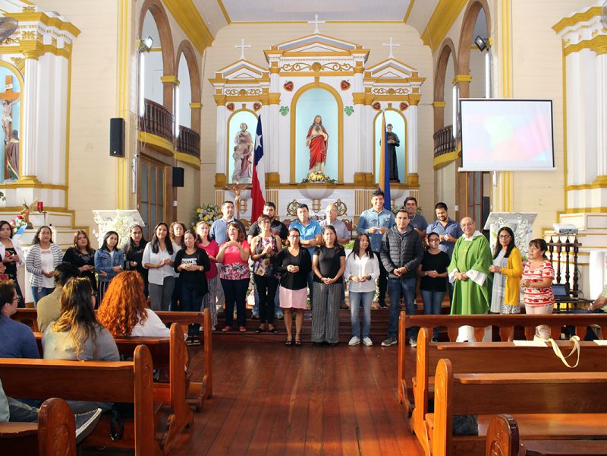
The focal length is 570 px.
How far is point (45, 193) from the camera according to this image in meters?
8.64

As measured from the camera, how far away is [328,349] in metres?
5.81

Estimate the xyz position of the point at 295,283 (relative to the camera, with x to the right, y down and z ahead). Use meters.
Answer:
(-0.08, 0.59, 5.98)

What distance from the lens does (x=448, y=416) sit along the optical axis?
2.40m

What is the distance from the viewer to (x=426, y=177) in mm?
14808

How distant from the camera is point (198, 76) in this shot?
1438cm

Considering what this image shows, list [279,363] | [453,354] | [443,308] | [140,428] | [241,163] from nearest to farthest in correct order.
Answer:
1. [140,428]
2. [453,354]
3. [279,363]
4. [443,308]
5. [241,163]

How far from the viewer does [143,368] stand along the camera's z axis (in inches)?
100

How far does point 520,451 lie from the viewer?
192 cm

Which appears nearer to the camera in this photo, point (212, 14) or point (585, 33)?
point (585, 33)

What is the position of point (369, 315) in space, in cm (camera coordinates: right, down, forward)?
(70, 92, 604)

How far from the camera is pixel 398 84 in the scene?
13.1 meters

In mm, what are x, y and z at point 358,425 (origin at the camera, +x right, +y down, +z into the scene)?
(349, 1256, 3618)

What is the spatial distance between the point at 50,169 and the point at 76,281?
6.55m

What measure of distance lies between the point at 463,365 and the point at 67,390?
2038mm

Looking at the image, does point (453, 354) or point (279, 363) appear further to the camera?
point (279, 363)

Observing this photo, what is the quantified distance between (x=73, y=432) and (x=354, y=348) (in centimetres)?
421

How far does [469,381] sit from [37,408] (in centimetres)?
201

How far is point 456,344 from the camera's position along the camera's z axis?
335 cm

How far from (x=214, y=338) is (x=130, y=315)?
9.68 feet

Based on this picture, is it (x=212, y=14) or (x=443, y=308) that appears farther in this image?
(x=212, y=14)

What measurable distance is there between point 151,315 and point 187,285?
2.21 m

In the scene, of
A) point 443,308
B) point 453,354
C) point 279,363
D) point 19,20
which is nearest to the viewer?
point 453,354
